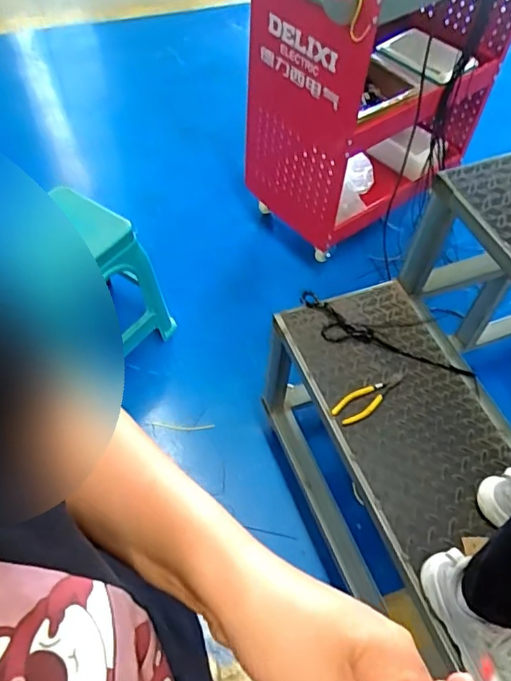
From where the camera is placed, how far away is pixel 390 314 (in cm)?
114.2

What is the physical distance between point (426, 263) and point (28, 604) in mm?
1016

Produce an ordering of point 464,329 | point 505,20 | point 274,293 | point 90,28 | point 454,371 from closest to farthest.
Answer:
point 454,371 → point 464,329 → point 505,20 → point 274,293 → point 90,28

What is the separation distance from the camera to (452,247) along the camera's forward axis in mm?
1857

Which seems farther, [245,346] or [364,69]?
[245,346]

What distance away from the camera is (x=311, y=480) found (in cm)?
132.3

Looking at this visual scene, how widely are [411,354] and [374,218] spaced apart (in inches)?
32.08

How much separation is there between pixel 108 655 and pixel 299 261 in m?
1.743

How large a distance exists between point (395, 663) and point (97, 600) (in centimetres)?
13.6

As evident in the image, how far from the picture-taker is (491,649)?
2.412 ft

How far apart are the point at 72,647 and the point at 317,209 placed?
4.998ft

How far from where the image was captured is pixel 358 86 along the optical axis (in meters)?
1.328

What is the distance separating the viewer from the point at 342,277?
1.863 meters

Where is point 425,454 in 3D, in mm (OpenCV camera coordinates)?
(303, 203, 974)

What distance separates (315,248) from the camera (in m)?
1.747

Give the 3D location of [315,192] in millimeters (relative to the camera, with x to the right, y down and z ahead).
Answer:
(171, -424, 1561)

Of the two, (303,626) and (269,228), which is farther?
(269,228)

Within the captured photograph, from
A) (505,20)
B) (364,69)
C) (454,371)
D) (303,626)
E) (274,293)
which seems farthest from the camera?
(274,293)

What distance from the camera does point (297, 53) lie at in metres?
1.386

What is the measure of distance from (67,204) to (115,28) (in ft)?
4.457

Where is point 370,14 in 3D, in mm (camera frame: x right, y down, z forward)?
(246, -702, 1173)

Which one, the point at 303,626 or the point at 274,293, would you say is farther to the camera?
the point at 274,293

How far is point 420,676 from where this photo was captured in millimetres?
248
